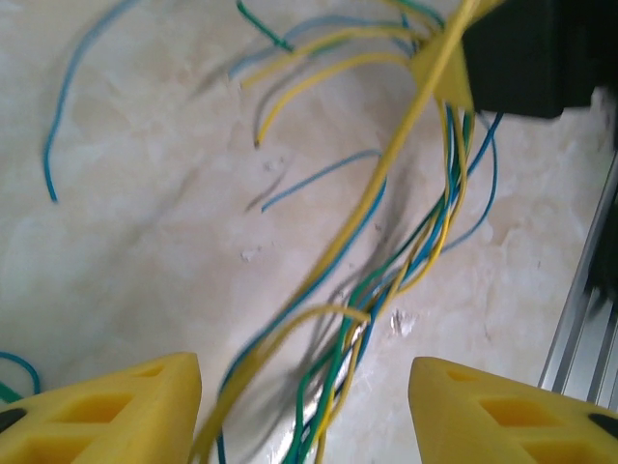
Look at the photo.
### Which one is more distant from the lens: pixel (486, 175) or pixel (44, 22)?
Pixel (486, 175).

### Which one is more distant from the lens: pixel (55, 234) or pixel (454, 291)?
Pixel (454, 291).

### Which one is more distant from the lens: pixel (393, 398) or pixel (72, 225)?
Pixel (393, 398).

### Quick one: depth of pixel (96, 31)?
0.191 m.

### Give me the direct distance from pixel (96, 31) to pixel (44, 22).
0.022 m.

